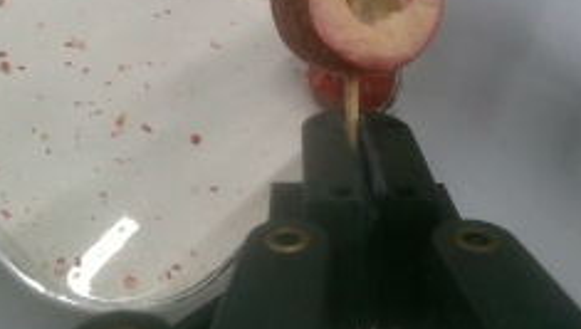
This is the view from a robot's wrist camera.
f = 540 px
Q: The surface at <159, 40> is how far from the camera, in inches? Number only.
A: 7.0
Q: Estimate how far from the lens the surface at <179, 226> is. Use inches. Number only.
A: 5.6
Q: Along the viewing direction, how far away is the surface at <253, 184>, in inches? Number only.
A: 6.3
Q: Seen from the camera, which is farther off, the surface at <221, 169> or the surface at <70, 285>?
A: surface at <221, 169>
Q: From this vantage point, how far off is the surface at <404, 320>, in inches? Number only.
A: 3.2
Q: Give me the range from the camera to the surface at <80, 23>. Use inches. Number only.
A: 6.7
